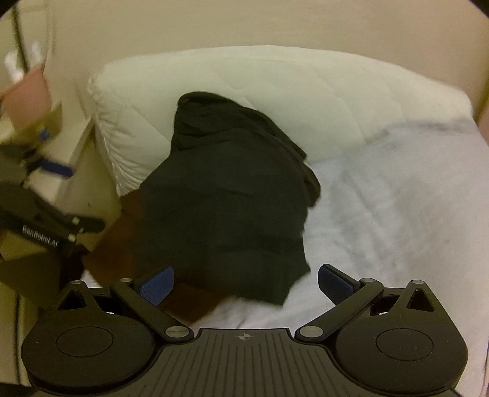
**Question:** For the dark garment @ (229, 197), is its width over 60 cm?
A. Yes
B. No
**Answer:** B

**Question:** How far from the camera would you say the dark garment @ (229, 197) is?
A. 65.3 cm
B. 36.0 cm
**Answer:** B

